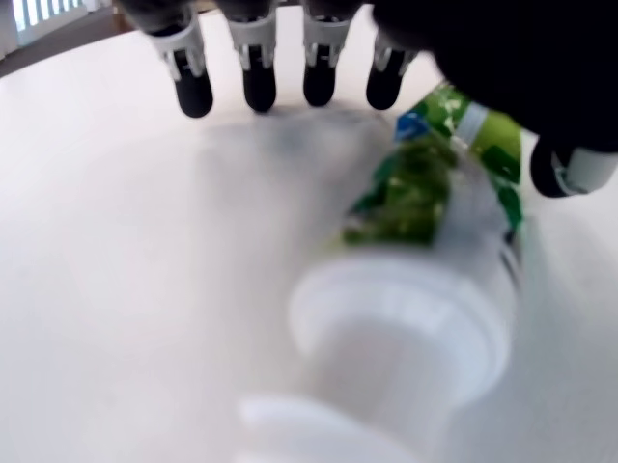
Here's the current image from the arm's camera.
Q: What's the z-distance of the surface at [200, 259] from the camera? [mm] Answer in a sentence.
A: Along the camera's viewing axis, the surface at [200, 259] is 112 mm out.
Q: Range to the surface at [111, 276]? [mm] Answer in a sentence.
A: The surface at [111, 276] is at a depth of 107 mm.
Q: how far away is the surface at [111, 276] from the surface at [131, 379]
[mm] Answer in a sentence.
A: The straight-line distance between the surface at [131, 379] and the surface at [111, 276] is 35 mm.
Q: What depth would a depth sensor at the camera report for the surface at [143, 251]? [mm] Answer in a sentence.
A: In this image, the depth of the surface at [143, 251] is roughly 114 mm.
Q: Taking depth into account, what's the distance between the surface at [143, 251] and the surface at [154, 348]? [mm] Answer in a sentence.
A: Between the surface at [143, 251] and the surface at [154, 348], the distance is 34 mm.
